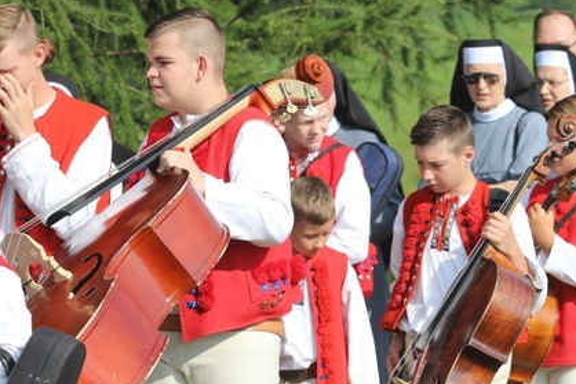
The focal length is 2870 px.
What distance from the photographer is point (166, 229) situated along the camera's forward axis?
8230mm

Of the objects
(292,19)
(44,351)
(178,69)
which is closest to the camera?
(44,351)

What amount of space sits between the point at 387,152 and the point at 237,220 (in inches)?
177

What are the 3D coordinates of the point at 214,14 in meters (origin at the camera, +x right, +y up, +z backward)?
(-0.40, 0.97, -15.61)

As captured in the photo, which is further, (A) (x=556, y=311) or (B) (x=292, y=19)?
(B) (x=292, y=19)

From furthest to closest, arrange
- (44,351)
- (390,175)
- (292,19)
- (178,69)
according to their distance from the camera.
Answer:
1. (292,19)
2. (390,175)
3. (178,69)
4. (44,351)

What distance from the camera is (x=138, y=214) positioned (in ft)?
27.7

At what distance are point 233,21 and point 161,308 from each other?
7.56 metres

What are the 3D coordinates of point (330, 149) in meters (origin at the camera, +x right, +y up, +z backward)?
(0.18, 0.18, -11.96)

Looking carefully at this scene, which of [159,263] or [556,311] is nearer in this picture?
[159,263]

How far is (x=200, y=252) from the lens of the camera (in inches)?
333

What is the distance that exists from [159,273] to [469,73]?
17.7 ft

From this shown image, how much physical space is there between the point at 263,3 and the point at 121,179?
7.63m

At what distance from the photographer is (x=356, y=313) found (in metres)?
11.5

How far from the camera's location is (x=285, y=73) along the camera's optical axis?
10.9m

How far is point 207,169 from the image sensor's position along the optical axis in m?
9.21

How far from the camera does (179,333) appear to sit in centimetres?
928

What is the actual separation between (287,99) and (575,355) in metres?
2.19

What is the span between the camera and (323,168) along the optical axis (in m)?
11.8

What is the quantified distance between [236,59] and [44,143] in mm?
6422

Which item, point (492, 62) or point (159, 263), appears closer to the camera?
point (159, 263)

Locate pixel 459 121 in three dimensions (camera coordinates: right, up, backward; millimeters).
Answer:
(648, 266, -10828)

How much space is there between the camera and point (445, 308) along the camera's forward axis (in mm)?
10159
